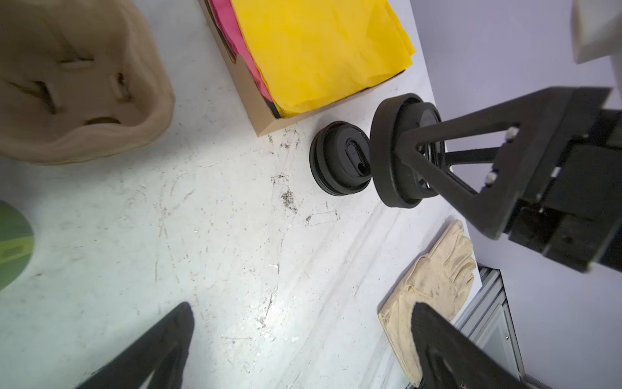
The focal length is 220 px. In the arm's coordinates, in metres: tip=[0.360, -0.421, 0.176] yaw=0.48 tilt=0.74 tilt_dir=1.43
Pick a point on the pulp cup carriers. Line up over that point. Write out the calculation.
Pulp cup carriers: pixel (84, 84)
Spot straight below the gripper: (233, 261)
Error right in the picture ≈ -0.118 m
Error up in the picture ≈ 0.136 m
Picture right, in the arm's axes = (cos(yaw), sin(yaw)) = (cos(0.48), sin(0.48)) = (0.887, 0.462)
Picture up, in the arm's axes = (-sin(yaw), cos(yaw)) = (-0.462, 0.887)
Move = error right · picture right + error up · picture up = -0.118 · (0.887, 0.462) + 0.136 · (-0.462, 0.887) = (-0.167, 0.066) m
New position = tip + move = (0.360, -0.421) + (-0.167, 0.066) = (0.193, -0.355) m
Distance to move = √((-0.167)² + 0.066²) = 0.180 m
Lined up before the move (within 0.02 m)? 0.180 ≥ 0.02, so no
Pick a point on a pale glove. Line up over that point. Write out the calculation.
Pale glove: pixel (437, 279)
Spot straight below the gripper: (233, 261)
Error right in the picture ≈ 0.336 m
Error up in the picture ≈ -0.056 m
Picture right, in the arm's axes = (cos(yaw), sin(yaw)) = (cos(0.48), sin(0.48)) = (0.887, 0.462)
Picture up, in the arm's axes = (-sin(yaw), cos(yaw)) = (-0.462, 0.887)
Move = error right · picture right + error up · picture up = 0.336 · (0.887, 0.462) + (-0.056) · (-0.462, 0.887) = (0.324, 0.106) m
New position = tip + move = (0.360, -0.421) + (0.324, 0.106) = (0.684, -0.315) m
Distance to move = √(0.324² + 0.106²) = 0.341 m
Lined up before the move (within 0.02 m)? 0.341 ≥ 0.02, so no
